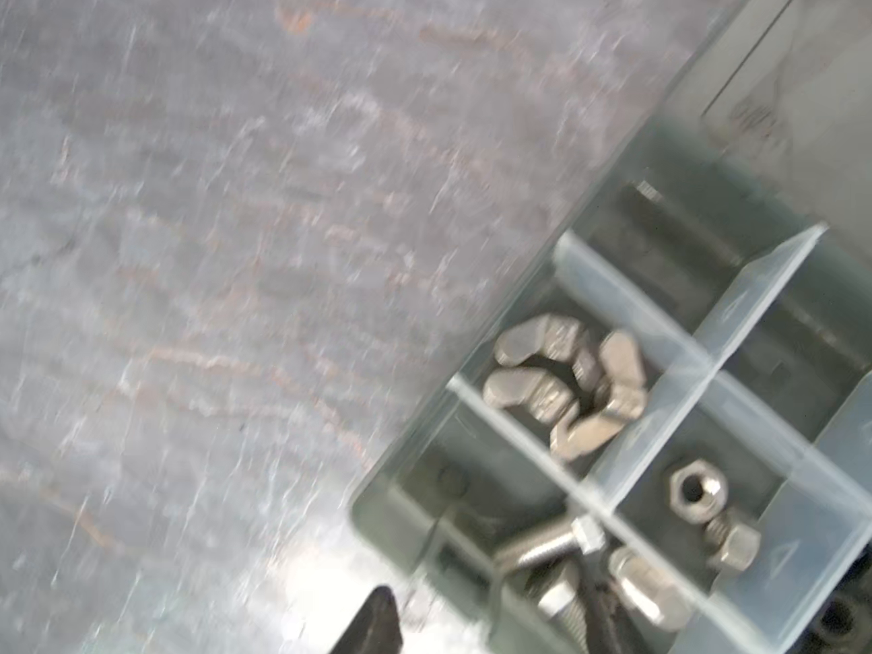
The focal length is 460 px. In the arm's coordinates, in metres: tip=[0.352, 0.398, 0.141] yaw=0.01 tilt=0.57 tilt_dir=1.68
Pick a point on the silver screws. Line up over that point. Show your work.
Silver screws: pixel (543, 543)
Spot straight below the gripper: (499, 495)
Error right in the image: about 0.020 m
Error up in the image: about -0.016 m
Image right, in the arm's axes = (cos(yaw), sin(yaw)) = (cos(0.01), sin(0.01)) = (1.000, 0.010)
Image up, in the arm's axes = (-sin(yaw), cos(yaw)) = (-0.010, 1.000)
Move = error right * image right + error up * image up = 0.020 * (1.000, 0.010) + (-0.016) * (-0.010, 1.000) = (0.020, -0.016) m
Goal = tip + move = (0.352, 0.398) + (0.020, -0.016) = (0.372, 0.382) m
Distance to move = sqrt(0.020^2 + (-0.016)^2) = 0.026 m
Lined up before the move (within 0.02 m)? 0.026 >= 0.02, so no
